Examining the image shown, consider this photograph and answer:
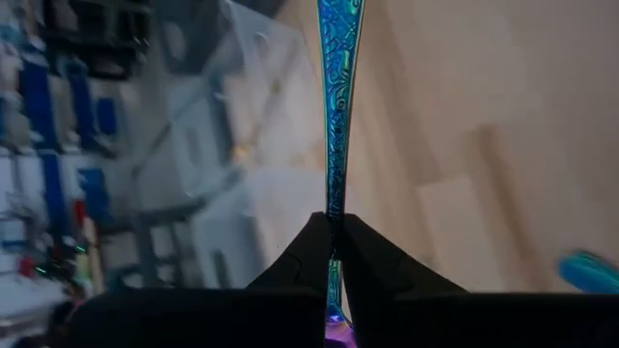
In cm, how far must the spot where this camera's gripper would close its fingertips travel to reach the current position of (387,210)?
15.4

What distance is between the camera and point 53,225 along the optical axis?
314.3 centimetres

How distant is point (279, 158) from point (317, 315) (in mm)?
328

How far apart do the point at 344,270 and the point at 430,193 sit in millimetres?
151

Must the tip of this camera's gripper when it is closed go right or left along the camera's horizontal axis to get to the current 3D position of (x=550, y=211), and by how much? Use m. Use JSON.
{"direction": "right", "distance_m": 0.123}

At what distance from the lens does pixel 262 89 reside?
14.74 inches

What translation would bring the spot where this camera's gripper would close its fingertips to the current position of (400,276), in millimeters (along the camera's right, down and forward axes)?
(8, 1, -46)

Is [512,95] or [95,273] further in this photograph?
[95,273]

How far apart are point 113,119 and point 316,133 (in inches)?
173.75

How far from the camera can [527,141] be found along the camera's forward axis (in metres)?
0.179

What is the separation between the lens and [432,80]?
0.714 feet

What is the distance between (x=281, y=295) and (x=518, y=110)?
0.198 metres

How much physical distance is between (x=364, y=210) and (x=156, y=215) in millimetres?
2976

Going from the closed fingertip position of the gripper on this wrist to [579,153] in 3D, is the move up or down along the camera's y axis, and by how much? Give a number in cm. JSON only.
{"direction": "up", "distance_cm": 3.1}

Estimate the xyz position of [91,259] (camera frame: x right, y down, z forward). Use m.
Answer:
(-2.217, 0.831, 3.122)

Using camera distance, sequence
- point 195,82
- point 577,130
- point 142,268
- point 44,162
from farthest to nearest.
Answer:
point 44,162 > point 142,268 > point 195,82 > point 577,130

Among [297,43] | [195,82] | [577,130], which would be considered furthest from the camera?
[195,82]

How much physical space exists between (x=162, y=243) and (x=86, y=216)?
1185mm

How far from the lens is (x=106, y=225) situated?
3327 mm

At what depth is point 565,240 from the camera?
16.9 cm

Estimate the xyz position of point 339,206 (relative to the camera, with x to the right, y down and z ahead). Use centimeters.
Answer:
(0.9, 0.9, 10.0)

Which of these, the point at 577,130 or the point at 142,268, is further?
the point at 142,268

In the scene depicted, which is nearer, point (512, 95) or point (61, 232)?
point (512, 95)

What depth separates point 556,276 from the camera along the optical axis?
0.173 meters

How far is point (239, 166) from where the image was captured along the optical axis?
0.410 m

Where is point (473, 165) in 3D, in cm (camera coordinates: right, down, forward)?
(10.5, -0.7, 20.2)

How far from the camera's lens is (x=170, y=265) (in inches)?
107.26
